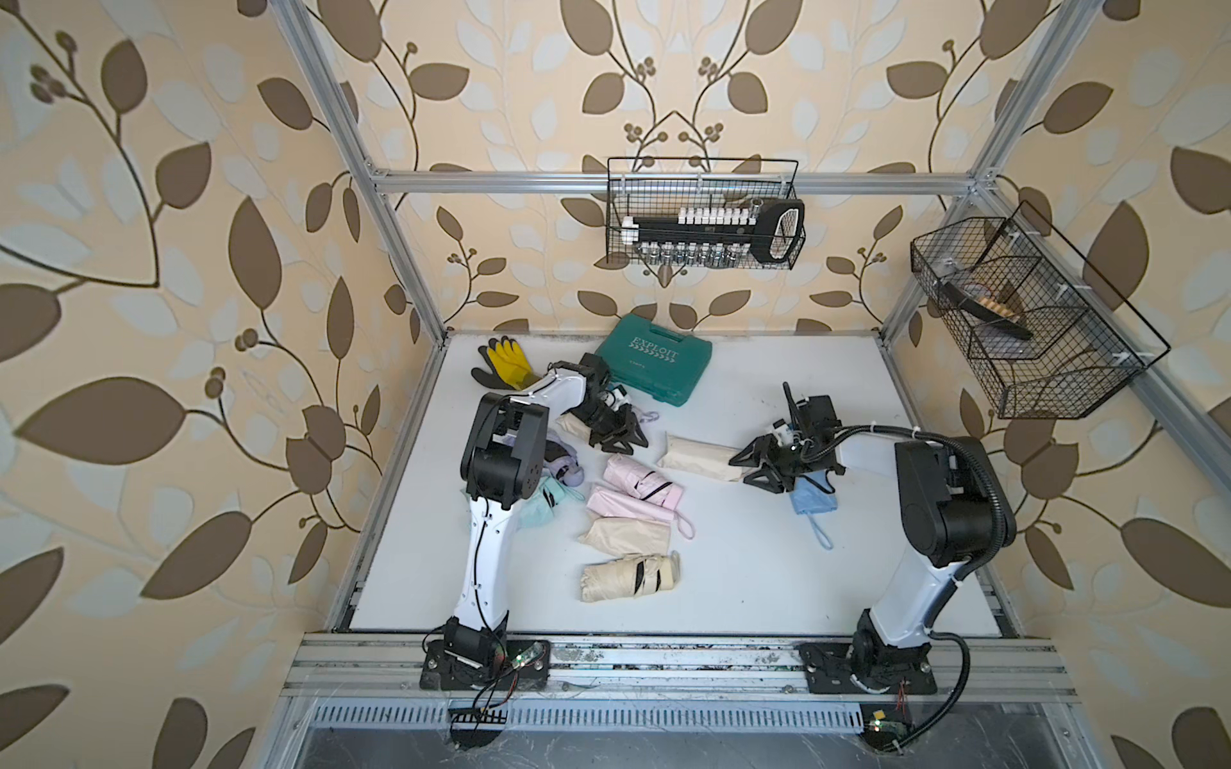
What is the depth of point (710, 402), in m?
1.098
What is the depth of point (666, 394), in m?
1.056
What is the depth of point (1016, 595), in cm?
84.9
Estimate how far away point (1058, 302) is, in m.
0.732
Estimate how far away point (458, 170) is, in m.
0.934
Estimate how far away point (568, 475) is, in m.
0.930
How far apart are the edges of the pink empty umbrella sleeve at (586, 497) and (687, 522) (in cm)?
20.1
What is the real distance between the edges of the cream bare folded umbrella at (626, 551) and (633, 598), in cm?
7.7
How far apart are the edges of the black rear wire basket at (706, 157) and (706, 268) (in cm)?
22.5
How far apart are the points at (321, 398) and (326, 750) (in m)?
0.536
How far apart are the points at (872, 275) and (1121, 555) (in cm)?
69.0
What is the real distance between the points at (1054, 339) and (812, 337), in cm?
53.6
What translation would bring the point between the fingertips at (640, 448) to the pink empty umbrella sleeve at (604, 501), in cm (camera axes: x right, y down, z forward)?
-7.0, 8.8, -9.6
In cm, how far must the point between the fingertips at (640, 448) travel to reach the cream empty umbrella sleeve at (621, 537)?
20.0
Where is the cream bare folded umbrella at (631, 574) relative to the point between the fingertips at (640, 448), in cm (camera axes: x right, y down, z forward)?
-1.7, 18.8, -19.5
